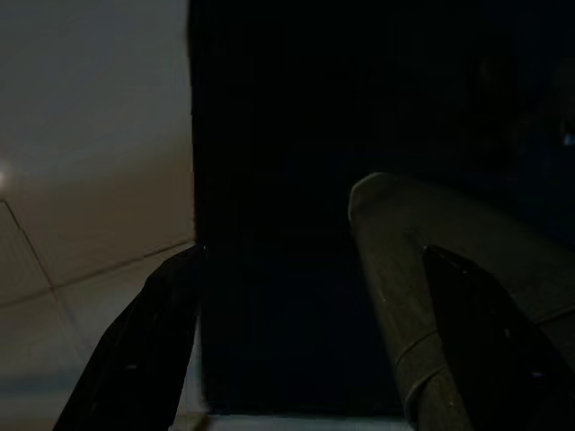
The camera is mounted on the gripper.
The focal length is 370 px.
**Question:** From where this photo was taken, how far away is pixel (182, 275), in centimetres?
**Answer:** 9.1 centimetres or so.

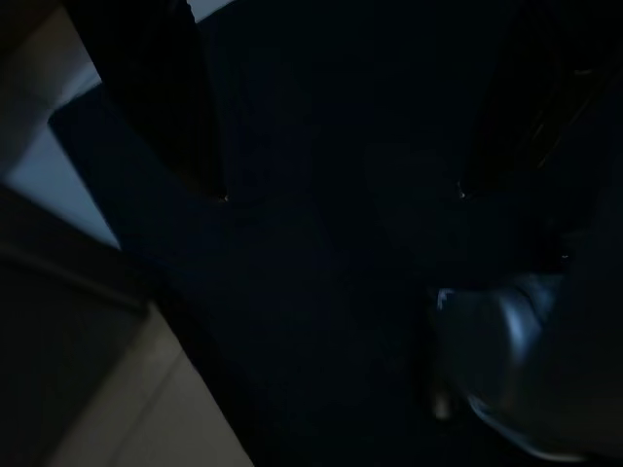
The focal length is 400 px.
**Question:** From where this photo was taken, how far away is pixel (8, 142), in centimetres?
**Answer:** 82.6 centimetres or so.

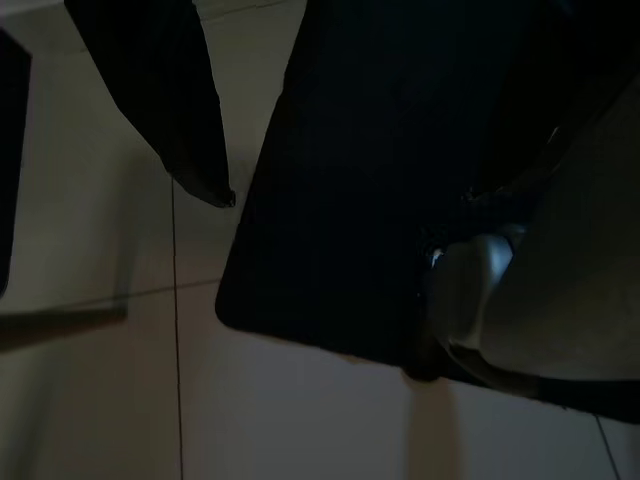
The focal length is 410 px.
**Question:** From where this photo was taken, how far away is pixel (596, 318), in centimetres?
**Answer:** 15.3 centimetres or so.

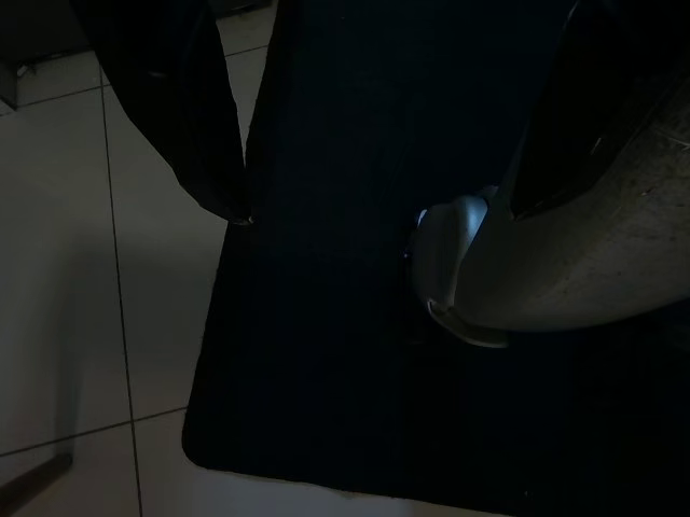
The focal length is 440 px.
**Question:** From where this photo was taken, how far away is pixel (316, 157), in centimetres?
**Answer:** 61.3 centimetres or so.

